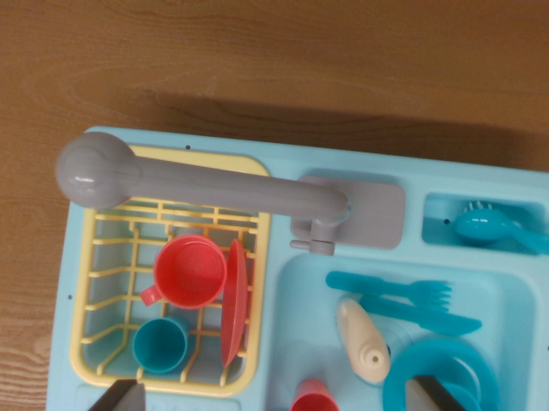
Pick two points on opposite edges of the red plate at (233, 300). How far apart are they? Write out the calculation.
True size ~ 9.0 cm
Edge pixels: (230, 363), (239, 240)
Size in the image = sqrt((239 - 230)**2 + (363 - 240)**2) = 123 px
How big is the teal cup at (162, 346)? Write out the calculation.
True size ~ 4.2 cm
Edge pixels: (141, 325), (179, 363)
Size in the image = sqrt((179 - 141)**2 + (363 - 325)**2) = 54 px
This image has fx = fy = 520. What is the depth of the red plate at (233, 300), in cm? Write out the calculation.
Depth = focal length * true size / size in the image = 520 * 9.0 / 123 = 38.0 cm
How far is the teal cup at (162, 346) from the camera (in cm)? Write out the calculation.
Depth = focal length * true size / size in the image = 520 * 4.2 / 54 = 40.4 cm
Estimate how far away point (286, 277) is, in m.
0.47
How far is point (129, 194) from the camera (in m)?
0.22
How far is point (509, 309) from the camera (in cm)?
44.8
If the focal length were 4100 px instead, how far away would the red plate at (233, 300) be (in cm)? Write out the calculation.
Depth = focal length * true size / size in the image = 4100 * 9.0 / 123 = 300.0 cm
